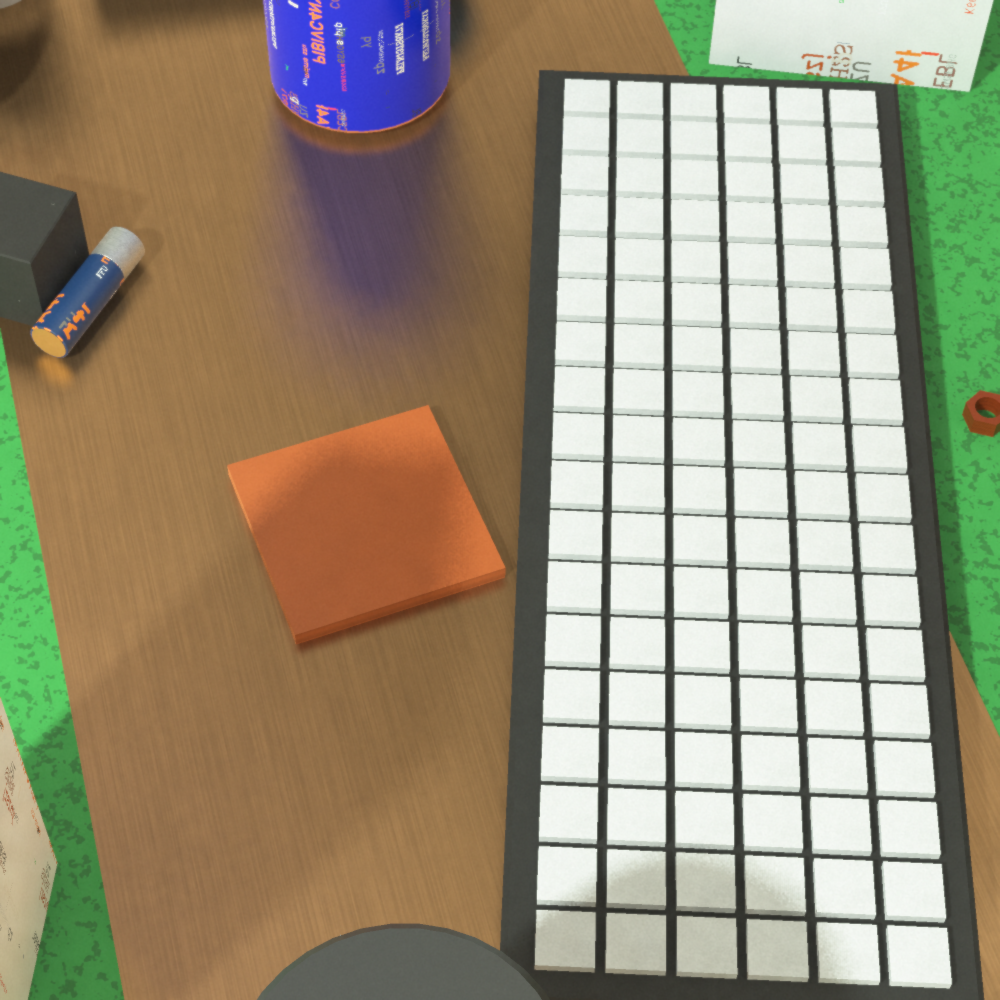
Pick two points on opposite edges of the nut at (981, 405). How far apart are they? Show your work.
True size ≈ 1.5 cm
Edge pixels: (981, 390), (981, 433)
Size in pixels = 433 − 390 = 43 px
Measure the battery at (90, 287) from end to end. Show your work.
True size ≈ 5.2 cm
Edge pixels: (43, 349), (133, 233)
Size in pixels = √((133 − 43)² + (349 − 233)²) = 147 px
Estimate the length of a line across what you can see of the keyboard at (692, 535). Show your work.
True size ≈ 12.9 cm
Edge pixels: (518, 535), (939, 535)
Size in pixels = 939 − 518 = 421 px
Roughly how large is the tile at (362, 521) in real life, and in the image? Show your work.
True size ≈ 6.8 cm
Edge pixels: (261, 555), (467, 488)
Size in pixels = √((467 − 261)² + (555 − 488)²) = 217 px
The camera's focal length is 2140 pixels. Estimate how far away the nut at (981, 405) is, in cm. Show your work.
Distance from the camera = focal length × true size / size in pixels = 2140 × 1.5 / 43 = 74.7 cm
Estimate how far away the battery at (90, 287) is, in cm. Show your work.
Distance from the camera = focal length × true size / size in pixels = 2140 × 5.2 / 147 = 75.7 cm
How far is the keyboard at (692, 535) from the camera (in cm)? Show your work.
Distance from the camera = focal length × true size / size in pixels = 2140 × 12.9 / 421 = 65.6 cm
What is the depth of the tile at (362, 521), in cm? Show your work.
Distance from the camera = focal length × true size / size in pixels = 2140 × 6.8 / 217 = 67.1 cm
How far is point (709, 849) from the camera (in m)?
0.595
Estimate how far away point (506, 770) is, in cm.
62.5
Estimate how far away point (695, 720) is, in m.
0.616
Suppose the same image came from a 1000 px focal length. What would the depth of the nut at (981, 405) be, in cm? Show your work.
Distance from the camera = focal length × true size / size in pixels = 1000 × 1.5 / 43 = 34.9 cm
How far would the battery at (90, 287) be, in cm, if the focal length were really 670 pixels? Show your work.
Distance from the camera = focal length × true size / size in pixels = 670 × 5.2 / 147 = 23.7 cm
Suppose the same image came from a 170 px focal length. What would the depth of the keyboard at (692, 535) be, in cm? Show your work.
Distance from the camera = focal length × true size / size in pixels = 170 × 12.9 / 421 = 5.2 cm
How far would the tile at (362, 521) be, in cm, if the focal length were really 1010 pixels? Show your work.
Distance from the camera = focal length × true size / size in pixels = 1010 × 6.8 / 217 = 31.6 cm
